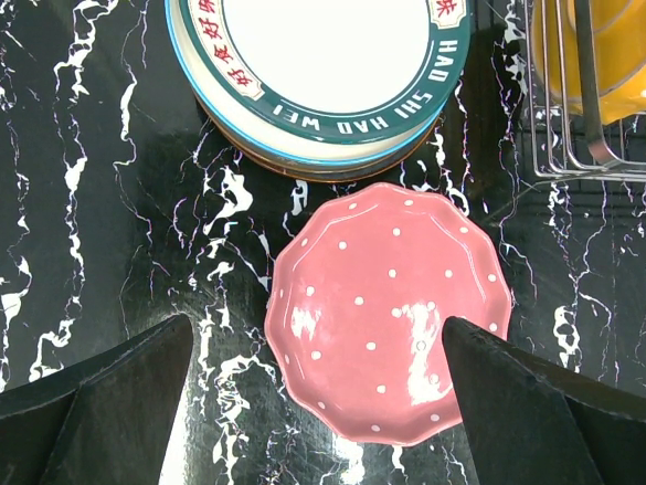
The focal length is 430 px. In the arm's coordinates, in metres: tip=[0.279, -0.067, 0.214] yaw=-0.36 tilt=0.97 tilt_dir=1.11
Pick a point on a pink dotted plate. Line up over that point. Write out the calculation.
Pink dotted plate: pixel (387, 262)
Spot straight below the gripper: (286, 318)
Offset right in the picture: about 0.079 m
Offset up in the picture: about 0.045 m
Picture right, in the arm's axes = (cos(yaw), sin(yaw)) = (cos(-0.36), sin(-0.36)) = (0.936, -0.352)
Picture up, in the arm's axes = (-sin(yaw), cos(yaw)) = (0.352, 0.936)
Move = offset right * picture right + offset up * picture up = 0.079 * (0.936, -0.352) + 0.045 * (0.352, 0.936) = (0.090, 0.014) m
Target = tip + move = (0.279, -0.067) + (0.090, 0.014) = (0.369, -0.053) m
Length of the move = sqrt(0.090^2 + 0.014^2) = 0.091 m
Lined up before moving (within 0.02 m)? 0.091 >= 0.02, so no
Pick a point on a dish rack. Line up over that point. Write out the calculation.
Dish rack: pixel (635, 149)
Spot straight below the gripper: (286, 318)
Offset right in the picture: about 0.338 m
Offset up in the picture: about 0.167 m
Picture right, in the arm's axes = (cos(yaw), sin(yaw)) = (cos(-0.36), sin(-0.36)) = (0.936, -0.352)
Picture up, in the arm's axes = (-sin(yaw), cos(yaw)) = (0.352, 0.936)
Move = offset right * picture right + offset up * picture up = 0.338 * (0.936, -0.352) + 0.167 * (0.352, 0.936) = (0.375, 0.037) m
Target = tip + move = (0.279, -0.067) + (0.375, 0.037) = (0.654, -0.030) m
Length of the move = sqrt(0.375^2 + 0.037^2) = 0.377 m
Lined up before moving (within 0.02 m)? 0.377 >= 0.02, so no
